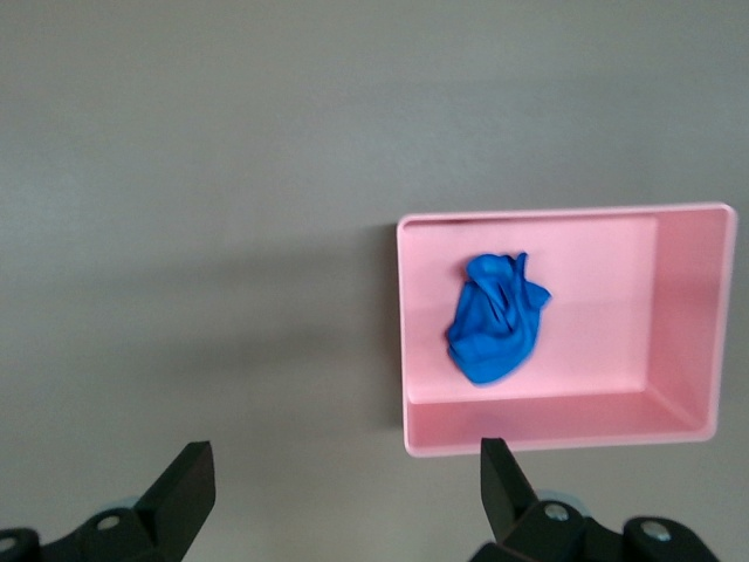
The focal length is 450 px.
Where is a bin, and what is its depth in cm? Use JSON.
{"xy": [691, 316], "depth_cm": 48.5}
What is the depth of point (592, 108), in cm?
49.2
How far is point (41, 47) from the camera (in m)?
0.467
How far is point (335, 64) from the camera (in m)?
0.477
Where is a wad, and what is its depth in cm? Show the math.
Pixel: (496, 319)
Opposite edges: (478, 383), (515, 257)
Apparent size = sqrt((515 - 478)^2 + (383 - 257)^2) = 131 px
Actual size: about 15.1 cm
Depth = focal length * actual size / apparent size = 450 * 15.1 / 131 = 51.9 cm
